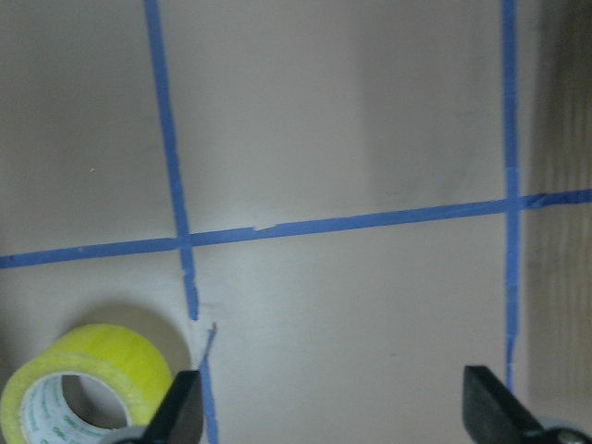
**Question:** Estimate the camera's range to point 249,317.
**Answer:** That's 33.0 cm.

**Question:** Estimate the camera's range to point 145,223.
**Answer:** That's 31.9 cm.

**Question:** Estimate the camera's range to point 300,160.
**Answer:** That's 30.6 cm.

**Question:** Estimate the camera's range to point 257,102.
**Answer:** That's 29.9 cm.

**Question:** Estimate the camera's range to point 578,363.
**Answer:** That's 32.9 cm.

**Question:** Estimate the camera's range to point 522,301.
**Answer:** That's 32.0 cm.

